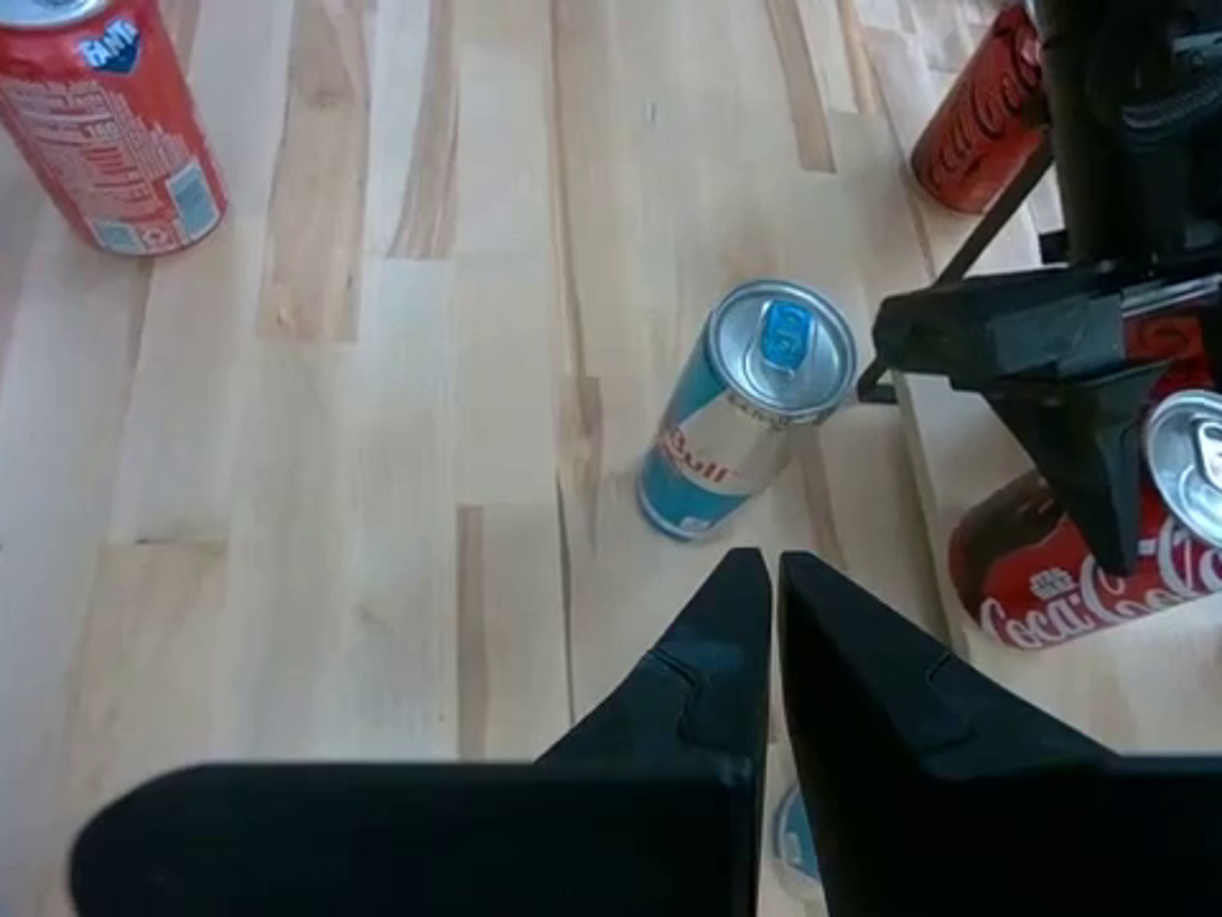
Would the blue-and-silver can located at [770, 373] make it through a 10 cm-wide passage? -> Yes.
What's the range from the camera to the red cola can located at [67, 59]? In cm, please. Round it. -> ~28 cm.
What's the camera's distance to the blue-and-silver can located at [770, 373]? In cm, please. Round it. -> ~27 cm.
